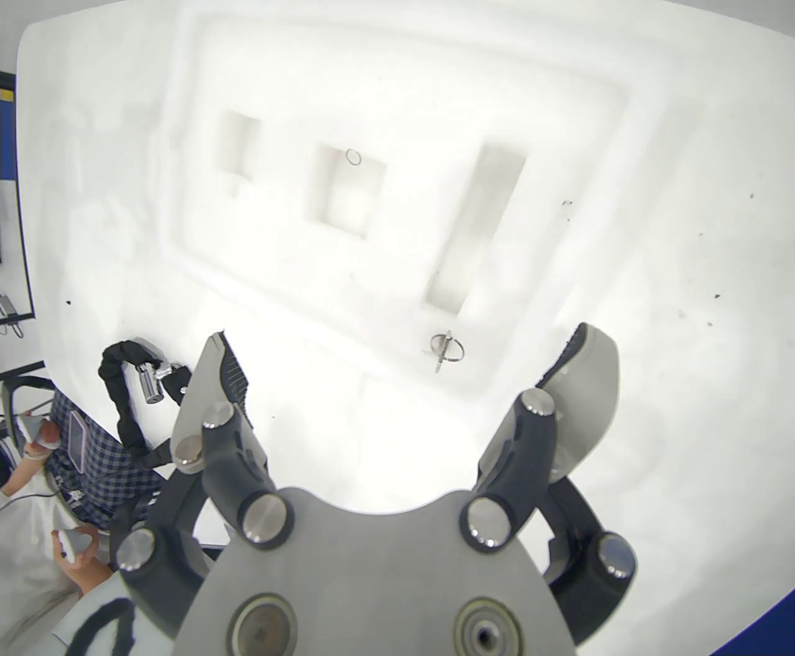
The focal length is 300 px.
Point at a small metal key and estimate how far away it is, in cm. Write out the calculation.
Position in the image: (448, 351)
Edge pixels: (436, 333), (451, 361)
Size in the image = √((451 − 436)² + (361 − 333)²) = 32 px
Actual size ≈ 2.0 cm
Distance from the camera = focal length × actual size / size in the image = 300 × 2.0 / 32 = 18.8 cm
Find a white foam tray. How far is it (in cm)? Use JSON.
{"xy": [398, 88], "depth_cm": 16.4}
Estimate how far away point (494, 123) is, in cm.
15.1
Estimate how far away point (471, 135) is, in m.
0.157
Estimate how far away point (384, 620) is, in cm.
4.6
